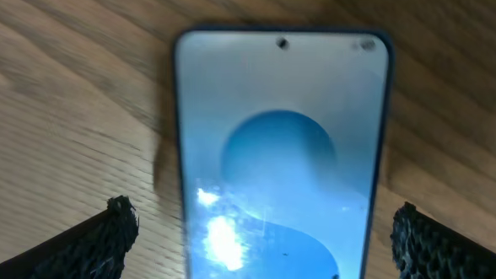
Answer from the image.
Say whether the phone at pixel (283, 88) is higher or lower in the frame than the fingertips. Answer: higher
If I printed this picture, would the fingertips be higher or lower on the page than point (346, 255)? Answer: higher
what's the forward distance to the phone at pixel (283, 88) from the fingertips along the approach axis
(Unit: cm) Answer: approximately 2.3 cm
